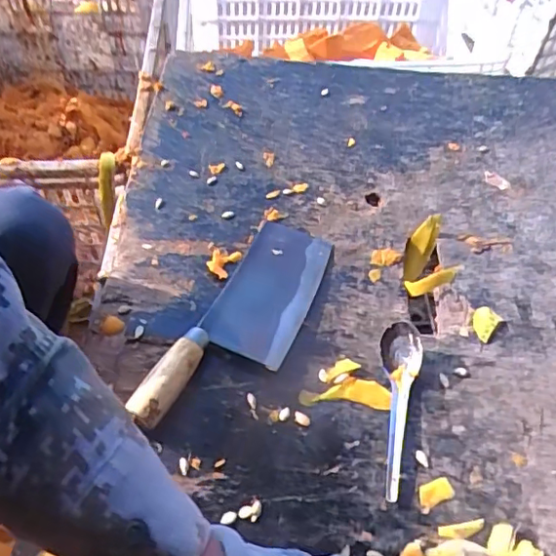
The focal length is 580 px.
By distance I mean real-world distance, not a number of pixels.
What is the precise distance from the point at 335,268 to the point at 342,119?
0.267 m

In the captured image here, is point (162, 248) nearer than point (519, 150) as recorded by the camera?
Yes

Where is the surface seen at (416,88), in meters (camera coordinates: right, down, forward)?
(0.203, -0.279, 0.847)

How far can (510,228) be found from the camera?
0.675m

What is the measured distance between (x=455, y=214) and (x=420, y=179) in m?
0.067

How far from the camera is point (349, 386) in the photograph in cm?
53.2

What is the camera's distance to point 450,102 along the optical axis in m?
0.843

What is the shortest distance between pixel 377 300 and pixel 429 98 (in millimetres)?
397

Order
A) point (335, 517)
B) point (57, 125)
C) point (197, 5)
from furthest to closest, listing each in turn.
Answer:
1. point (197, 5)
2. point (57, 125)
3. point (335, 517)

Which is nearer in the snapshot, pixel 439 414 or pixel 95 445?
pixel 95 445

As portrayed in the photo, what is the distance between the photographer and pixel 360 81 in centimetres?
83.7

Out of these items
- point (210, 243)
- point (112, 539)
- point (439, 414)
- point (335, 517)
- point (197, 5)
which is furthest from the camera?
point (197, 5)

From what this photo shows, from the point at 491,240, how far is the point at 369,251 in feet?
0.477

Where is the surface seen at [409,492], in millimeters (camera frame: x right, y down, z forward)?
(107, 175, 470)

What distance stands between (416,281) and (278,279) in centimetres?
14.8

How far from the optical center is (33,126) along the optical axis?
107.2 centimetres

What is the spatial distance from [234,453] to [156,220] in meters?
0.292

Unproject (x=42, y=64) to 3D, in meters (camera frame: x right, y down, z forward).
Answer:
(-0.493, -0.446, 1.206)

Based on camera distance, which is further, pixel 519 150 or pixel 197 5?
pixel 197 5

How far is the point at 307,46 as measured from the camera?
114.1 centimetres

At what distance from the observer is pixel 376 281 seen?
24.28 inches

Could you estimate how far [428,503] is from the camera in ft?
1.529

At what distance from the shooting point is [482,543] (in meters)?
0.445
